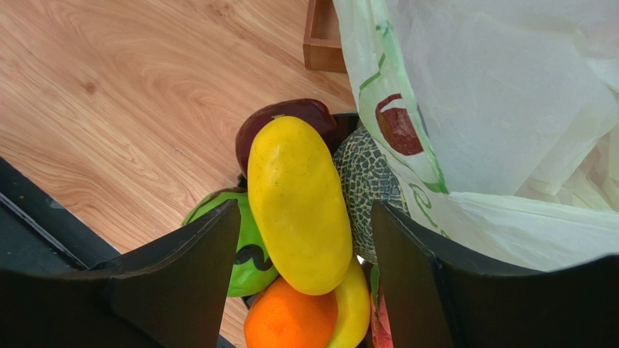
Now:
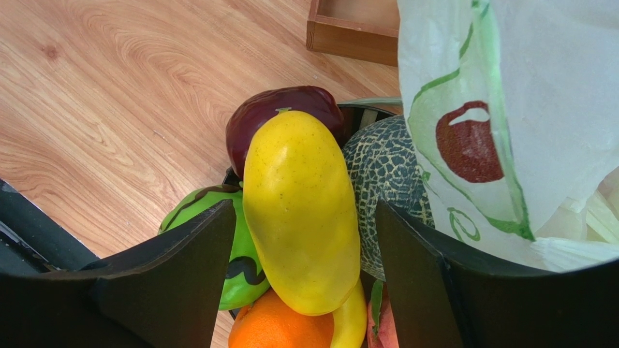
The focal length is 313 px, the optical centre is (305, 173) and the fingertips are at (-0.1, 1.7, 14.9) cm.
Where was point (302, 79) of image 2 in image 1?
[303, 95]
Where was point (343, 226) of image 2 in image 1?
[331, 209]
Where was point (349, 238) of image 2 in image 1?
[338, 219]
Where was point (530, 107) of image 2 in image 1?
[483, 101]
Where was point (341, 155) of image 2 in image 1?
[327, 150]
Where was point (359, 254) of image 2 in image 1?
[349, 236]
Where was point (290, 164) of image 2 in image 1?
[282, 157]
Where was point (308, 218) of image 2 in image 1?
[300, 201]
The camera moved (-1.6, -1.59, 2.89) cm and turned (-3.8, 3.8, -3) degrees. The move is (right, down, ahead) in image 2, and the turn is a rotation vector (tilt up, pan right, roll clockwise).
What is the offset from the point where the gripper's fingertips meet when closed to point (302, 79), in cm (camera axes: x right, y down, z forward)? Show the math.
In image 1: (303, 95)
Lens distortion: small
Corrected for the turn = (303, 95) rotated by (3.8, -3.8, 3) degrees = (287, 72)
Parallax in x = 287 - 302 = -15 px
Pixels from centre = 287 - 305 = -18 px
Depth = (focal length * move right - pixels from centre * move ahead) / parallax = (313 * (-1.6) - (-18) * 2.89) / (-15) = (-500.8 - (-52.02)) / (-15) = -448.78 / (-15) = 29.9 cm
Right of the camera = (x - centre x) * depth / focal length = (302 - 305) * 29.9 / 313 = -0.3 cm
Down from the camera = (y - centre y) * depth / focal length = (79 - 173) * 29.9 / 313 = -9.0 cm
Offset = (right, down, depth) - fingertips = (-0.3, -9.0, 29.9) - (-0.1, 1.7, 14.9) = (-0.2, -10.7, 15.0) cm
Between the fingers? no
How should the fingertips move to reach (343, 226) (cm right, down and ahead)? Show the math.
In image 1: (331, 209)
Lens distortion: small
Corrected for the turn = (331, 209) rotated by (3.8, -3.8, 3) degrees = (309, 189)
Parallax in y = 189 - 226 = -37 px
Pixels from centre = 189 - 173 = 16 px
Depth = (focal length * move down - pixels from centre * move ahead) / parallax = (313 * (-1.59) - 16 * 2.89) / (-37) = (-497.67 - 46.24) / (-37) = -543.91 / (-37) = 14.7 cm
Right of the camera = (x - centre x) * depth / focal length = (343 - 305) * 14.7 / 313 = 1.8 cm
Down from the camera = (y - centre y) * depth / focal length = (226 - 173) * 14.7 / 313 = 2.5 cm
Offset = (right, down, depth) - fingertips = (1.8, 2.5, 14.7) - (-0.1, 1.7, 14.9) = (1.9, 0.8, -0.2) cm
Between the fingers? yes
